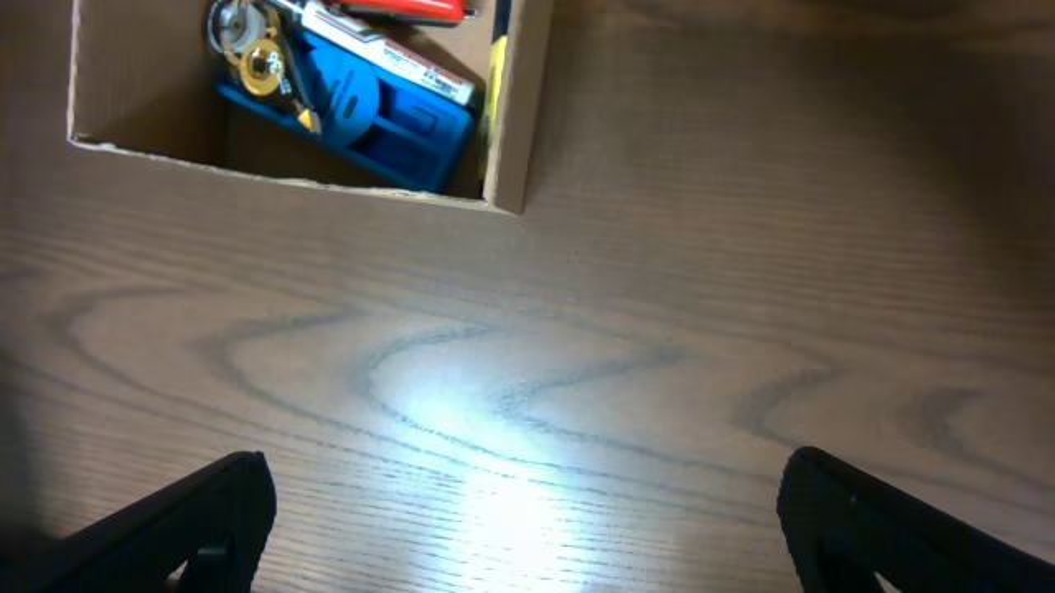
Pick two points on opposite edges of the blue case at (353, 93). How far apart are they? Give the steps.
Real size ≈ 4.9 cm
Endpoints: (327, 145), (369, 63)
Apparent size = √((369 - 327)² + (145 - 63)²) = 92 px
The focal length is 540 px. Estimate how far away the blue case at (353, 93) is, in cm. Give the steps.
Depth = focal length × real size / apparent size = 540 × 4.9 / 92 = 28.8 cm
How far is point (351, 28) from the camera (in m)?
0.28
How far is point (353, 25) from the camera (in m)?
0.28
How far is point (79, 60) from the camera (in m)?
0.22
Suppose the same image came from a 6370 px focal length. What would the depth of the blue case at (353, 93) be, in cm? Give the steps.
Depth = focal length × real size / apparent size = 6370 × 4.9 / 92 = 339.3 cm
